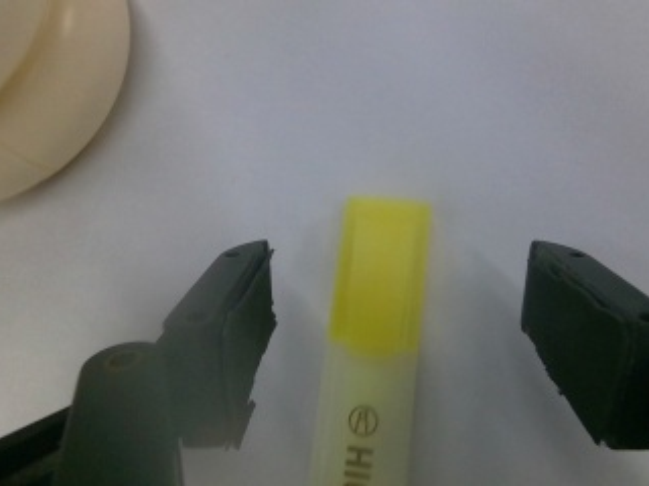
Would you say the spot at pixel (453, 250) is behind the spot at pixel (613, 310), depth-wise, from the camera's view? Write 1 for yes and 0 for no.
1

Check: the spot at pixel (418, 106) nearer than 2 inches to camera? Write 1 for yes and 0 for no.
0

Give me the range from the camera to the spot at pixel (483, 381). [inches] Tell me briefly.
It's about 4.6 inches away.

